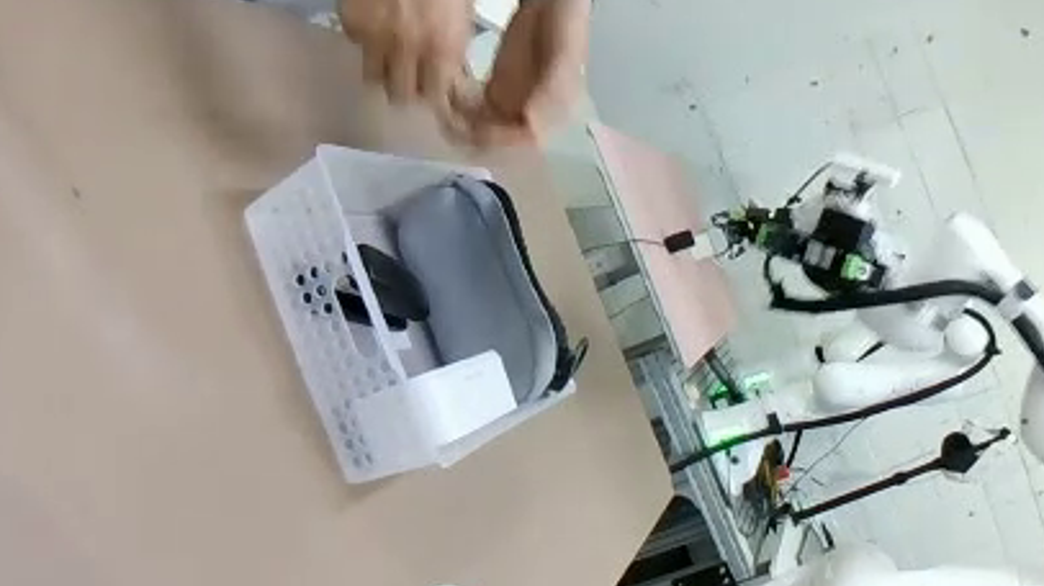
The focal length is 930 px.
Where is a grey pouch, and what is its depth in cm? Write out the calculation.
Location: (461, 248)
Edge pixels: (433, 189), (534, 400)
Apparent size = √((534 - 433)² + (400 - 189)²) = 234 px
True size ≈ 18.8 cm
Depth = focal length × true size / apparent size = 930 × 18.8 / 234 = 74.7 cm
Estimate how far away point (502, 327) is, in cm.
73.3
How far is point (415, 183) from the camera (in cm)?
71.2
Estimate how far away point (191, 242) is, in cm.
50.8
